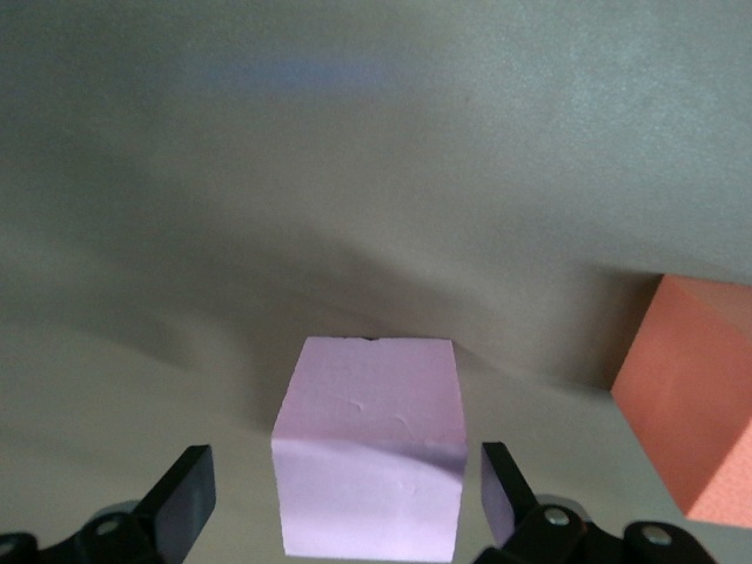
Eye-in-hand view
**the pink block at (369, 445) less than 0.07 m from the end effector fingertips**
yep

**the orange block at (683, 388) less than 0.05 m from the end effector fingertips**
nope

